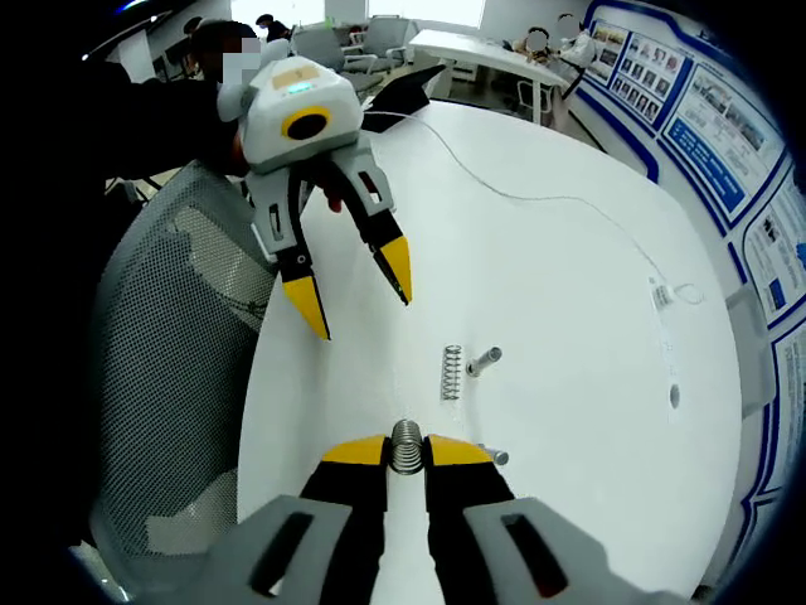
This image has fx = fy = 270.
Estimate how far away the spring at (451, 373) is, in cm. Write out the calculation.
Actual size ≈ 5.2 cm
Endpoints: (451, 345), (451, 400)
Size in pixels = 400 - 345 = 55 px
Depth = focal length × actual size / size in pixels = 270 × 5.2 / 55 = 25.5 cm
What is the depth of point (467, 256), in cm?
30.7
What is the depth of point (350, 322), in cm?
26.3
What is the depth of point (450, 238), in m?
0.32
